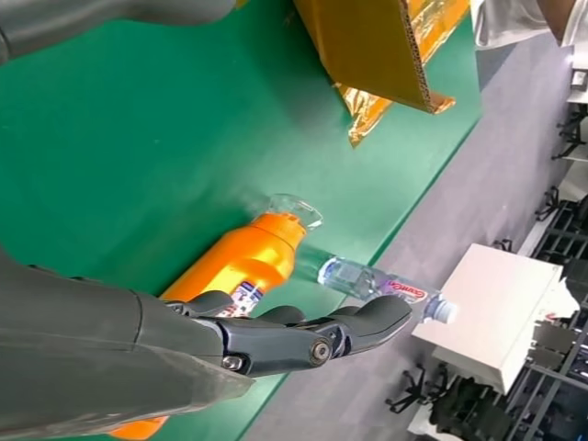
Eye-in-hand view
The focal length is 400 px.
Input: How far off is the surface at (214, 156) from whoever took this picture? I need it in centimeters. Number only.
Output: 35.4
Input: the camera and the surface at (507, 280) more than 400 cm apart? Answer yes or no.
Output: no
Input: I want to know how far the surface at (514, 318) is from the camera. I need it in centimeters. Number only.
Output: 246.7
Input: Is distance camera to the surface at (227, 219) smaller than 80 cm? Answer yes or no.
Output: yes
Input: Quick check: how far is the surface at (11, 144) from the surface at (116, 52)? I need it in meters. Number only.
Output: 0.090
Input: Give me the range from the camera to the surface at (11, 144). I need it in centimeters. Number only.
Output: 23.5
